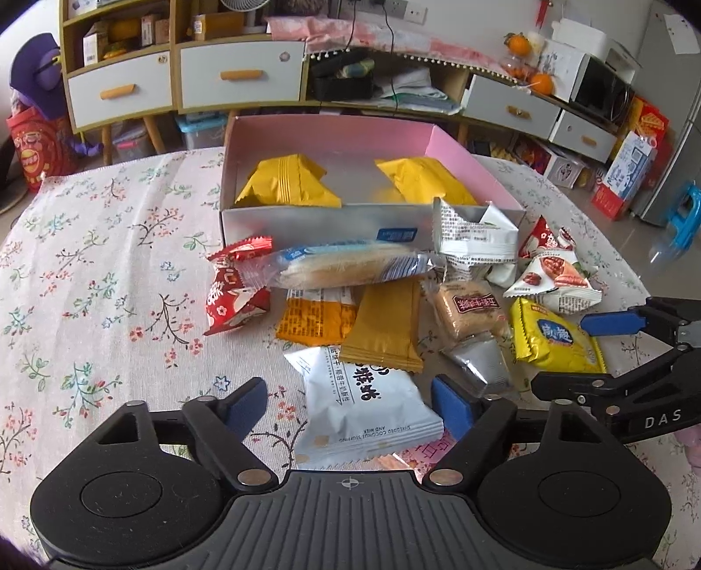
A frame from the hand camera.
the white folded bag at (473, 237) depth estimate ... 21 cm
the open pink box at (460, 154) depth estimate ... 33 cm
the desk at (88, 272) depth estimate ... 20 cm
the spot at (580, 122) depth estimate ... 100 cm
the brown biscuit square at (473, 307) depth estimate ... 20 cm
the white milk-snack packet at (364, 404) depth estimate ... 13 cm
